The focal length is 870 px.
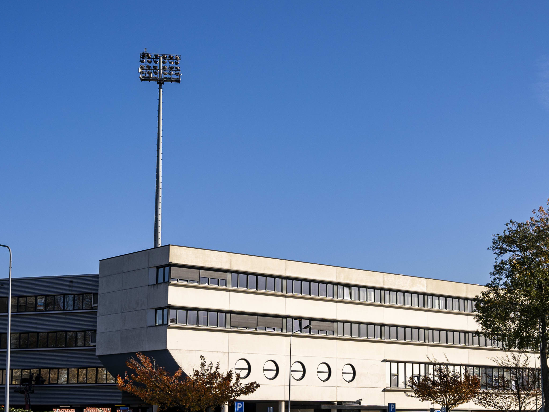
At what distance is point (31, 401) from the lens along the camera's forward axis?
229ft

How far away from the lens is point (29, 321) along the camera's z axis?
70729 millimetres

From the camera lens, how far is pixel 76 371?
6878 centimetres

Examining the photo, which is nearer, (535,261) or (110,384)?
(535,261)

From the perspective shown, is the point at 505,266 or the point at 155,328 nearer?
the point at 505,266

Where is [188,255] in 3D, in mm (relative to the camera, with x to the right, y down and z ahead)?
(-5804, 3382, 60081)

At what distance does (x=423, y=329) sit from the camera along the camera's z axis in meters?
70.5

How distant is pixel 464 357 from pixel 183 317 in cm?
2606

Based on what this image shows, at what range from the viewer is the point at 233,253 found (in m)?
61.6

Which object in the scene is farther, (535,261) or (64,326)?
(64,326)

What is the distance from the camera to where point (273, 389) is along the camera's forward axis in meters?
61.8

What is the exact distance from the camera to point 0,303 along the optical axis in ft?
237

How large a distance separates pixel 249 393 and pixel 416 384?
45.1 feet

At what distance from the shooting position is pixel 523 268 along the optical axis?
40.5 metres

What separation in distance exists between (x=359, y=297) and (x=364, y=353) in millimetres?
4344

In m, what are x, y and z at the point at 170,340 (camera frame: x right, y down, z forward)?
(-6.81, 8.92, 58.03)

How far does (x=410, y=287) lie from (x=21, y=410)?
31.8 meters

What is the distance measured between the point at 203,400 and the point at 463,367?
2965cm

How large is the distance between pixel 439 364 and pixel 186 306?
884 inches

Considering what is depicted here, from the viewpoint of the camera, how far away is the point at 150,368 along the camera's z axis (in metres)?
52.8

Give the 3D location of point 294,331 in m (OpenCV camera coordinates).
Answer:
(1.46, 9.15, 63.14)
